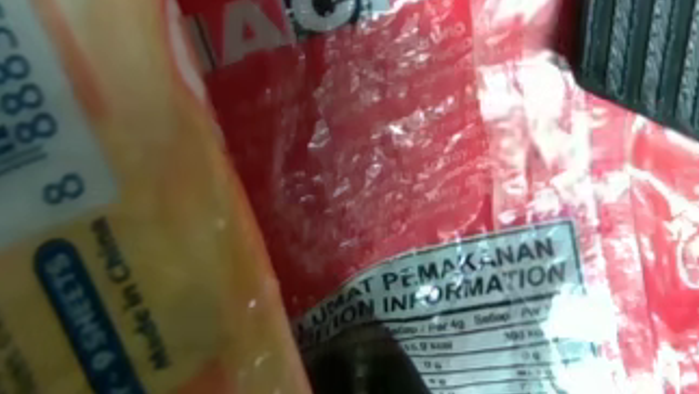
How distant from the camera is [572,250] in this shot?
0.312ft

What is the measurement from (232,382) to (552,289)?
48mm

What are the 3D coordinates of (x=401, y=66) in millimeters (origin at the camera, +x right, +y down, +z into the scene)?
(6, -16, 85)

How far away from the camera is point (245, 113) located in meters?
0.085

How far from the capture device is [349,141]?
3.44 inches

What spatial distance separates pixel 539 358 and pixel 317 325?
3.1 cm

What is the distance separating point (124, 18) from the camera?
2.33 inches

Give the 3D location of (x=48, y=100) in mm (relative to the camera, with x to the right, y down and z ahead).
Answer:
(-25, -8, 57)

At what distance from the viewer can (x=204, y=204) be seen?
6.4 cm

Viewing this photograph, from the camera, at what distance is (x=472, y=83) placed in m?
0.088

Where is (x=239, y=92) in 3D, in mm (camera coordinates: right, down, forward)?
(-13, -13, 84)

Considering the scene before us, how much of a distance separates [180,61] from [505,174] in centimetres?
4.6

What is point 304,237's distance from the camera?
0.297 ft

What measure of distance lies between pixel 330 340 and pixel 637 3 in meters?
0.057

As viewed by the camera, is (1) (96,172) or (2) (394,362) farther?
(2) (394,362)

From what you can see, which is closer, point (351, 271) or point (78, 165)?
point (78, 165)

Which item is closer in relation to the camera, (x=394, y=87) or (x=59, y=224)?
(x=59, y=224)

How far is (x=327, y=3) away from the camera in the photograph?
81mm

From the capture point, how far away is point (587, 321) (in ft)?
0.321
